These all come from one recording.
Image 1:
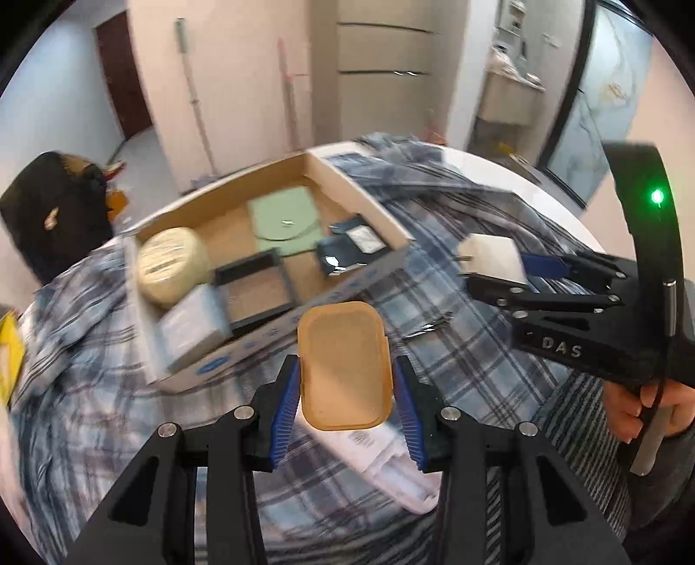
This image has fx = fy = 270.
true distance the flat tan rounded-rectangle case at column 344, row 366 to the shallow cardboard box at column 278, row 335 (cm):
10.0
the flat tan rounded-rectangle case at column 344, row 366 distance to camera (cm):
11.9
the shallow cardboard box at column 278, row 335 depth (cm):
20.3
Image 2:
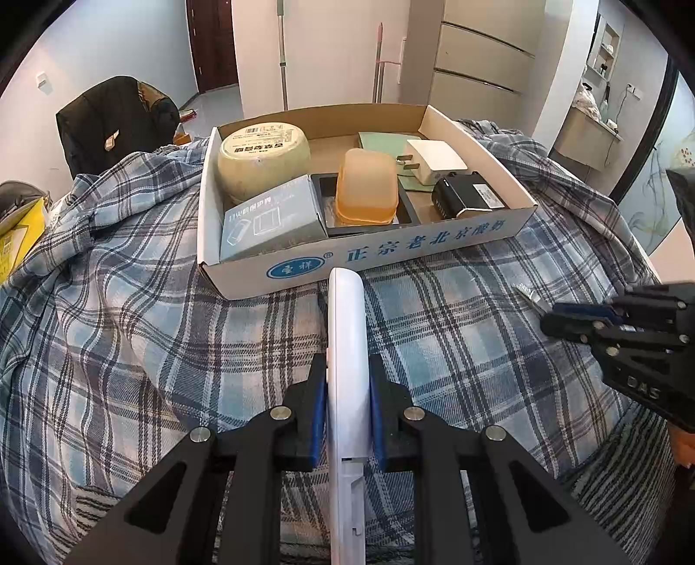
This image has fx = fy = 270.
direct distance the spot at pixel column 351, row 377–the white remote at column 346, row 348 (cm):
1.2
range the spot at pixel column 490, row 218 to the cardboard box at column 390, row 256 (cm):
7.7
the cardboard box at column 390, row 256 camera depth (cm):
16.5
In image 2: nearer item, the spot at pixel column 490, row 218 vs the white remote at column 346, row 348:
white remote at column 346, row 348
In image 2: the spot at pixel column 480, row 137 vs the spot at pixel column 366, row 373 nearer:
spot at pixel column 366, row 373
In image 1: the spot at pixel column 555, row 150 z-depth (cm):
166.1
